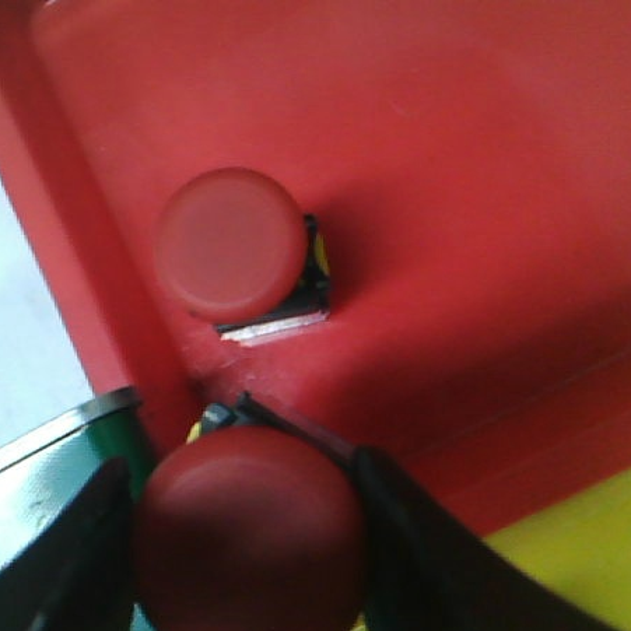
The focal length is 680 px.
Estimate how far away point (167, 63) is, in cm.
24.0
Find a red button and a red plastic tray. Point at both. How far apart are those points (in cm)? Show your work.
Red button: at (232, 241), depth: about 15.4 cm
Red plastic tray: at (484, 153), depth: about 21.6 cm
Gap across the image: about 8.5 cm
Depth gap = 21.6 - 15.4 = 6.2 cm
Distance = sqrt(gap across the image^2 + depth gap^2) = sqrt(8.5^2 + 6.2^2) = 10.5 cm
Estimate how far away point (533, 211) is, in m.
0.211
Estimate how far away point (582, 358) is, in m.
0.202
